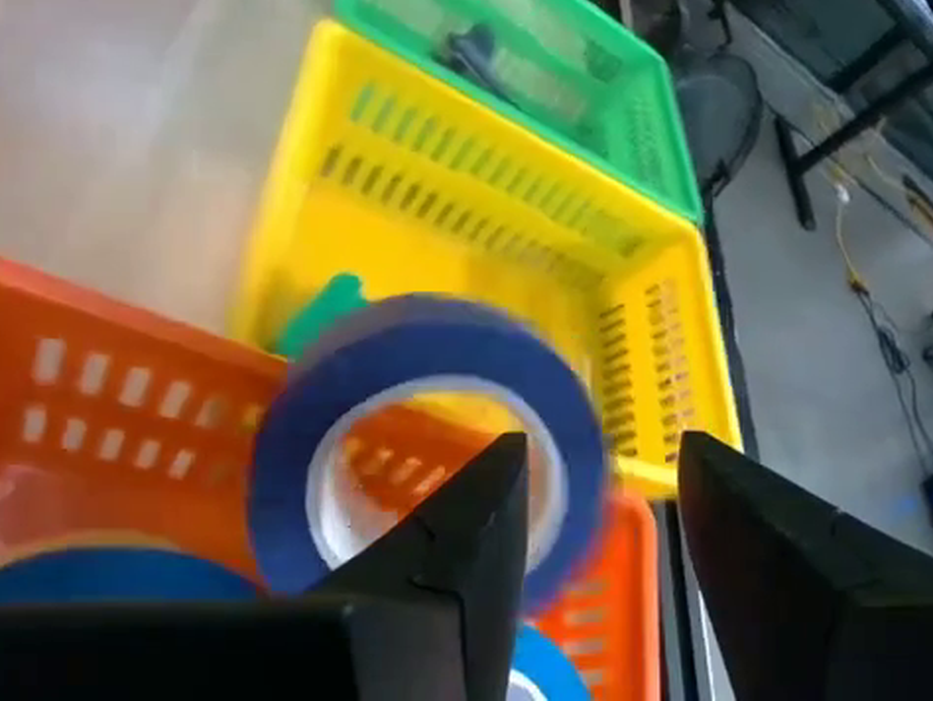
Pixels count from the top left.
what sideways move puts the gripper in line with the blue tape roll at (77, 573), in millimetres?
86 millimetres to the left

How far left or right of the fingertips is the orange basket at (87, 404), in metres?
0.101 metres to the left

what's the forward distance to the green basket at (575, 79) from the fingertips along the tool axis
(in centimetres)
24.5 centimetres

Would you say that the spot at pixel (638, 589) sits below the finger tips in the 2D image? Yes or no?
yes

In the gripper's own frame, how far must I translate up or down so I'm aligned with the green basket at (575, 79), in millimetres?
69 millimetres up

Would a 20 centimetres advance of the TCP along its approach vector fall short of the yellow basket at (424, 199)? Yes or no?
no

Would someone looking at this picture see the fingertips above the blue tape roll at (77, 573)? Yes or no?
yes

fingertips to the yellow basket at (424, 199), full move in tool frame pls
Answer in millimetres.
56 millimetres to the left, 25 millimetres up, 133 millimetres forward

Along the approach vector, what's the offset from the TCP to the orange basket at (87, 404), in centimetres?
1.5 centimetres

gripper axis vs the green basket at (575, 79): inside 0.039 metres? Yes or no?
no

